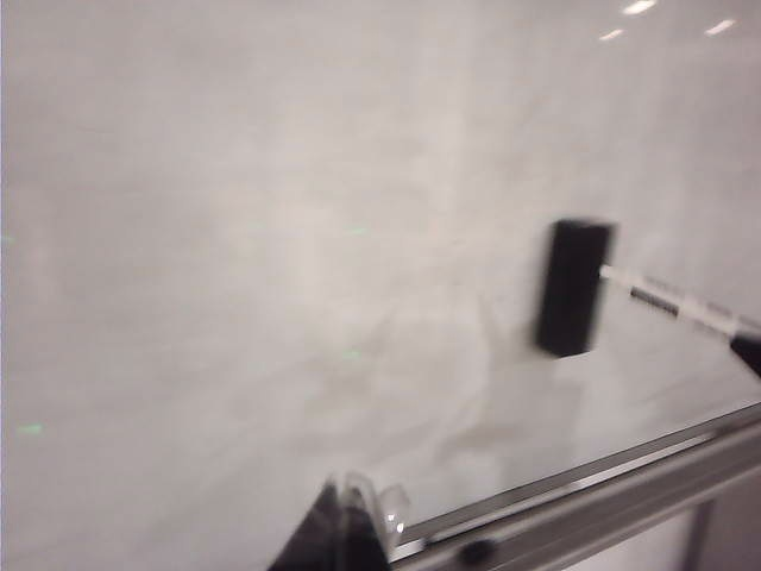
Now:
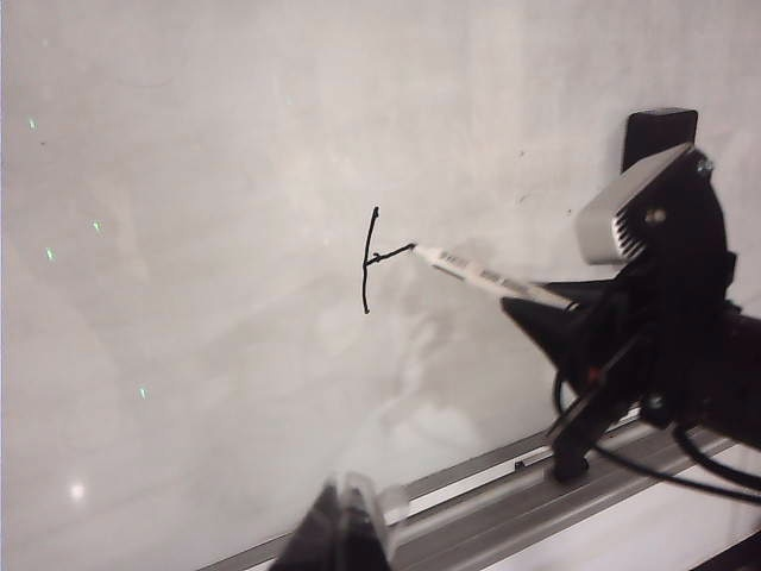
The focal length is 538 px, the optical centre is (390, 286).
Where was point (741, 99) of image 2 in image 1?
[652, 214]
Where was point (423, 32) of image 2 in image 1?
[377, 125]
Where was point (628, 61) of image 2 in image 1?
[558, 171]
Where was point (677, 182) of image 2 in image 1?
moved
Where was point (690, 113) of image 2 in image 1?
[608, 224]
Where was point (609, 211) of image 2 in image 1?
moved
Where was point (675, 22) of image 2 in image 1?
[601, 142]
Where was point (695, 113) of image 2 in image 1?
[617, 224]
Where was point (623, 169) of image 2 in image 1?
[547, 266]
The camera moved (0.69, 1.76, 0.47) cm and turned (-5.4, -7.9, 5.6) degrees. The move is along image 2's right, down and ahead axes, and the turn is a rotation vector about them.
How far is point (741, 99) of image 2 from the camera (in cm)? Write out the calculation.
Same point in image 1: (652, 214)
Lens distortion: small
Corrected for the turn = (652, 214) rotated by (5.4, 7.9, -5.6) degrees = (746, 121)
Disparity in y = 121 − 99 = 22 px
Pixels from centre = 121 − 286 = -165 px
Depth = (focal length × move down − pixels from centre × move ahead) / disparity = (538 × 1.76 − (-165) × 0.47) / 22 = (946.88 − (-77.55)) / 22 = 1024.43 / 22 = 46.6 cm
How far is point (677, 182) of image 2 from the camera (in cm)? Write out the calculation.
Same point in image 1: it moved, so can't triangulate
Estimated depth ≈ 21.6 cm
